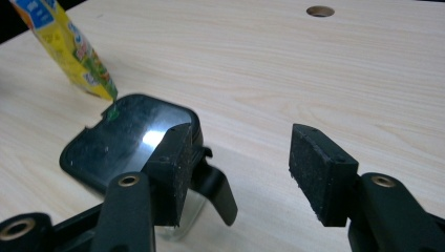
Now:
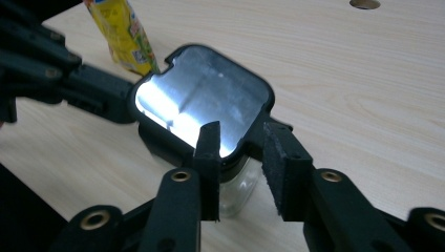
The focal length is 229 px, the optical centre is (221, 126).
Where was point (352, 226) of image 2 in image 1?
on the gripper
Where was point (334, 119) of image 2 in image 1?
[286, 129]
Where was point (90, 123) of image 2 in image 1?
[42, 150]
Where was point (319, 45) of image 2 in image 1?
[275, 55]
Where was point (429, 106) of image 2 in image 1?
[376, 111]
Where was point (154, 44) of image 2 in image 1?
[113, 63]
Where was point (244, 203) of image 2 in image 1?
[192, 224]
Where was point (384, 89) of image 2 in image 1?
[335, 96]
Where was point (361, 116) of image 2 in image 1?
[312, 124]
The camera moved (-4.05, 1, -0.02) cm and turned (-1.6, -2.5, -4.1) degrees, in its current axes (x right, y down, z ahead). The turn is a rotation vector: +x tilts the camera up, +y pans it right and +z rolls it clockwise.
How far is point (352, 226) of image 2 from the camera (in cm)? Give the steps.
Match in image 1: it moves with the camera, so can't triangulate
Depth by eye ≈ 5.1 cm
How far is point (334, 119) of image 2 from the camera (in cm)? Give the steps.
Match in image 1: (286, 129)
Lens distortion: small
Corrected for the turn = (286, 129) rotated by (1.6, 2.5, 4.1) degrees = (297, 128)
Disparity in x = 297 - 334 = -37 px
Pixels from centre = 297 - 221 = 76 px
Depth = (focal length · move right - pixels from centre · move ahead) / disparity = (229 · (-4.05) - 76 · (-0.02)) / (-37) = (-927.45 - (-1.52)) / (-37) = -925.93 / (-37) = 25.0 cm
